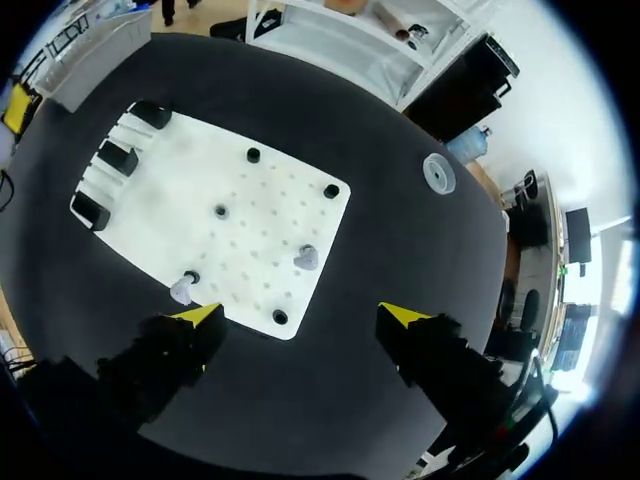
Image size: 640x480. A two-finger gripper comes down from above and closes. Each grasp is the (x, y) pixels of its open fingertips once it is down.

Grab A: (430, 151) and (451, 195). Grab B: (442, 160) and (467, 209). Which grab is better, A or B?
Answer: A

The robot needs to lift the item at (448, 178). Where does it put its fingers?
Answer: [[427, 148], [454, 198]]

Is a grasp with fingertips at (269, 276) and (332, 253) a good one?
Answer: Yes

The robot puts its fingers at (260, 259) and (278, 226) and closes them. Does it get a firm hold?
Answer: No

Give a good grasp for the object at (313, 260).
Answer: [[289, 244], [314, 278]]

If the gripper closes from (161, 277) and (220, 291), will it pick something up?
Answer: Yes

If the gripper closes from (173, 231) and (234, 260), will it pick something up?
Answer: No

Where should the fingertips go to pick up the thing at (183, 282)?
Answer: [[170, 280], [209, 290]]

